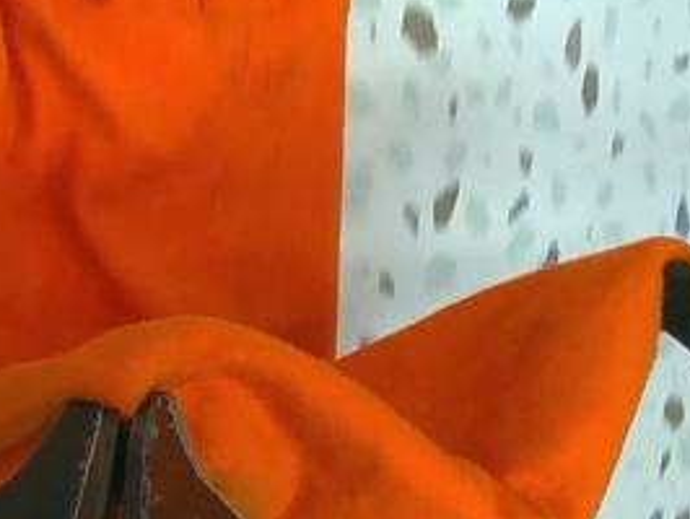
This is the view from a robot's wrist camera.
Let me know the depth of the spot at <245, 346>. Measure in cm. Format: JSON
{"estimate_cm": 16.2}

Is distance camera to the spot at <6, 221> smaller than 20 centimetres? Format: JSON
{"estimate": false}

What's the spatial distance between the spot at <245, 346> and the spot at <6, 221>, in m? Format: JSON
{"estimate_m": 0.145}

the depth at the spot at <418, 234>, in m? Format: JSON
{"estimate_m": 0.411}

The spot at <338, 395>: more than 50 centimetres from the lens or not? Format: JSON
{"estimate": false}

